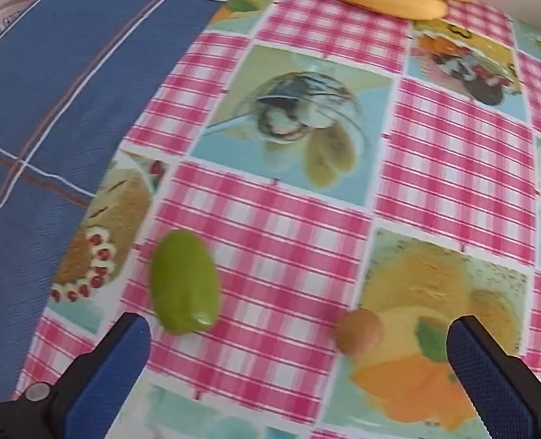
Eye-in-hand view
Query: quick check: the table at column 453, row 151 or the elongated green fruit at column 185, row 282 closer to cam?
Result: The elongated green fruit
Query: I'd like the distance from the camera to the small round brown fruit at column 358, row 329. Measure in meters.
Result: Approx. 0.166 m
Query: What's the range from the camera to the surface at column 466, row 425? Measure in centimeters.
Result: Approx. 16.1 cm
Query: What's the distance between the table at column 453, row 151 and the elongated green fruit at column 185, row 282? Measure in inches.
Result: Approx. 7.9 in
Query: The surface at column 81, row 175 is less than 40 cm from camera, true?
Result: Yep
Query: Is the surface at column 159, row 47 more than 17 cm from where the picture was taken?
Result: Yep
